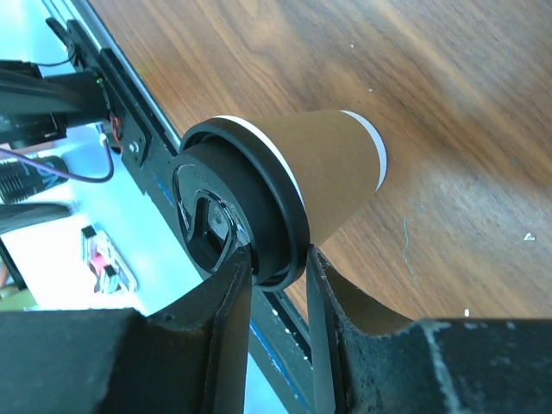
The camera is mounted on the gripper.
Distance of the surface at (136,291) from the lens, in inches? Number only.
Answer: 29.5
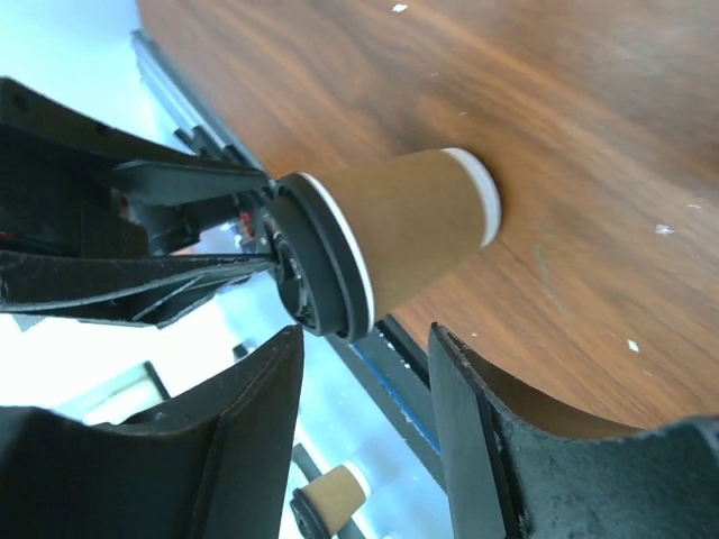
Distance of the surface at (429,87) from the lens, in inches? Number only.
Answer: 9.7
